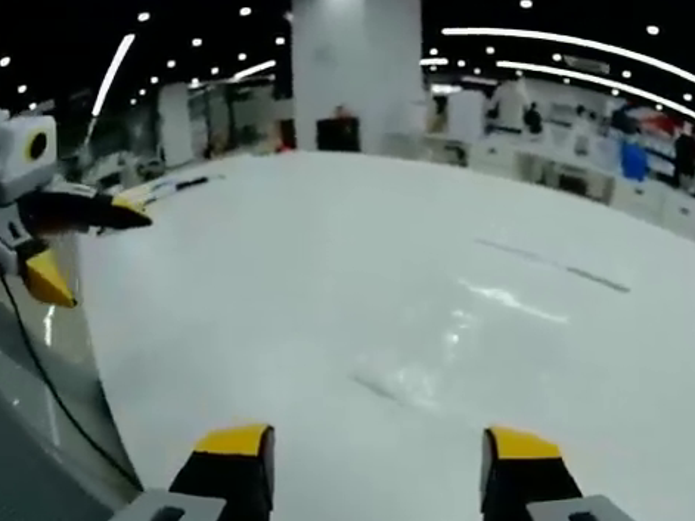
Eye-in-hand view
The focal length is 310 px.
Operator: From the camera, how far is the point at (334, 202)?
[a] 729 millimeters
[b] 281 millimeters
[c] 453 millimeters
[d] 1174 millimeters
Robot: a
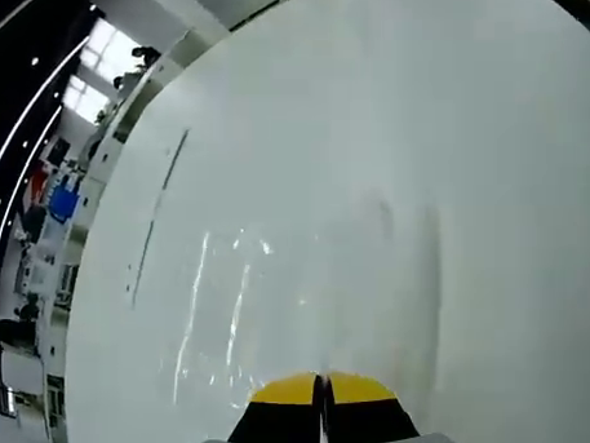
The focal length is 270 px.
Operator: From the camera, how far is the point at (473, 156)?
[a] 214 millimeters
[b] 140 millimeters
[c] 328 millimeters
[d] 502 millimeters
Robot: b
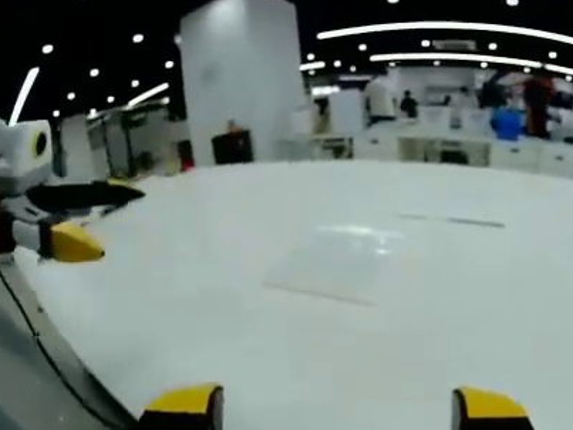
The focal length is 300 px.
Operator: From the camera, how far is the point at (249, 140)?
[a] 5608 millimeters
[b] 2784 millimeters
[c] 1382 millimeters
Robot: b
